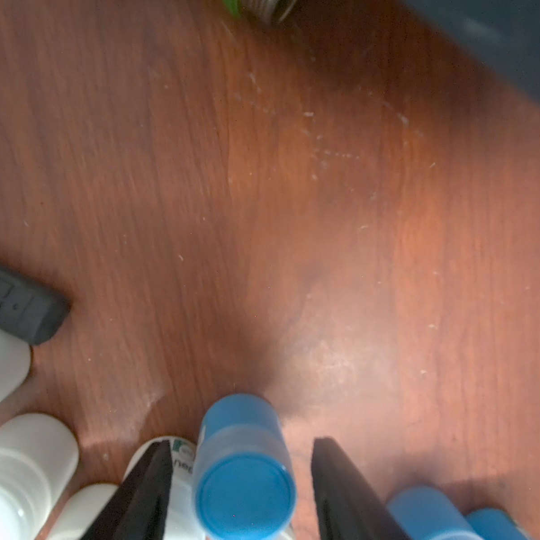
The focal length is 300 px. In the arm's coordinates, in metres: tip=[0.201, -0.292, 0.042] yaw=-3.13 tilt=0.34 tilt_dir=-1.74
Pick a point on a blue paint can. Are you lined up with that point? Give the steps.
Blue paint can: pixel (243, 482)
Spot straight below the gripper: (244, 449)
Error right in the image ≈ 0.000 m
Error up in the image ≈ -0.007 m
Image right, in the arm's axes = (cos(yaw), sin(yaw)) = (cos(-3.13), sin(-3.13)) = (-1.000, -0.012)
Image up, in the arm's axes = (-sin(yaw), cos(yaw)) = (0.012, -1.000)
Move = error right × image right + error up × image up = 0.000 × (-1.000, -0.012) + (-0.007) × (0.012, -1.000) = (0.000, 0.007) m
Goal = tip + move = (0.201, -0.292) + (0.000, 0.007) = (0.201, -0.285) m
Length of the move = √(0.000² + 0.007²) = 0.007 m
Lined up (within 0.02 m)? 0.007 < 0.02, so yes
